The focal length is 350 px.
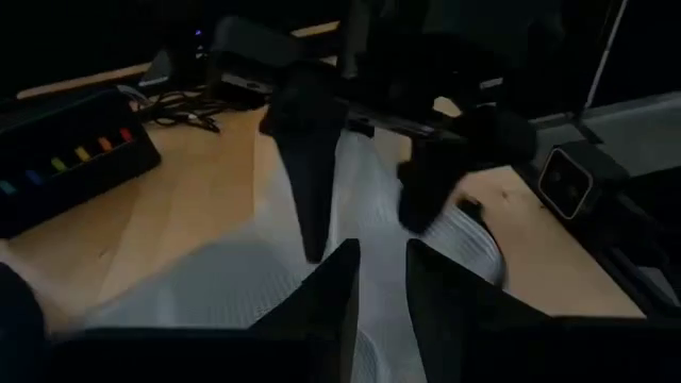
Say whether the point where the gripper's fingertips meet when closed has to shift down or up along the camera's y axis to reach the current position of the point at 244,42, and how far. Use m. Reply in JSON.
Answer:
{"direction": "up", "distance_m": 0.081}

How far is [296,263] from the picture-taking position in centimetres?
28.1

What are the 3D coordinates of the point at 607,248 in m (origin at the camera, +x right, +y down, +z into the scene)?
(0.192, 0.039, 0.248)

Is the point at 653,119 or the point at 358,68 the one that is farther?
the point at 653,119

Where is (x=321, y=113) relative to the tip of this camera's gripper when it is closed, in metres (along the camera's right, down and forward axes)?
(-0.020, -0.056, 0.047)

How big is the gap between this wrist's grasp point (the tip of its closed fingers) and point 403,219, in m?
0.100

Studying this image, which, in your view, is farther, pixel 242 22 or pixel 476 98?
pixel 476 98

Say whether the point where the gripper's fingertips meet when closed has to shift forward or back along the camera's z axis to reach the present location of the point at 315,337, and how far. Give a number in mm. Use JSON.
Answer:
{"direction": "back", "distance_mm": 75}

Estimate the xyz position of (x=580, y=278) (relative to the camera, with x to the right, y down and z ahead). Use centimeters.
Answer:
(16.4, 5.8, 23.5)

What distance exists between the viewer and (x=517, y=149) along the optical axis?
0.201m

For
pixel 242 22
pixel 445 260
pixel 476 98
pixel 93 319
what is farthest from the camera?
pixel 476 98

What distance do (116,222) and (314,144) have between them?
0.973 ft

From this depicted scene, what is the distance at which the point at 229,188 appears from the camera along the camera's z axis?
0.368 metres

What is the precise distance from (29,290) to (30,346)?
66 millimetres

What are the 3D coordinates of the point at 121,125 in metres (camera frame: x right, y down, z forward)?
(-0.244, -0.077, 0.376)

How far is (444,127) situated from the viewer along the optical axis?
0.201 metres

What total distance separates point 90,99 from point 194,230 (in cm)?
17.5

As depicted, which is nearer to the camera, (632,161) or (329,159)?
(329,159)

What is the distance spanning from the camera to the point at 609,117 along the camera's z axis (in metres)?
1.801

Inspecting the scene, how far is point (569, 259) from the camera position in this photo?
0.811 ft

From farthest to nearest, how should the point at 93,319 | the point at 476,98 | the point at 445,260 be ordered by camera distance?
the point at 476,98 → the point at 93,319 → the point at 445,260

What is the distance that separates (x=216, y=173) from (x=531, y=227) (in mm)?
321

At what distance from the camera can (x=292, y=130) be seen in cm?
16.5

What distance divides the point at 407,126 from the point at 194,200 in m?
0.260

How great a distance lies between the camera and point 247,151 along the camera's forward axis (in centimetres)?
41.5

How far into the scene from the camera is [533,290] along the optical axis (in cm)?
23.3
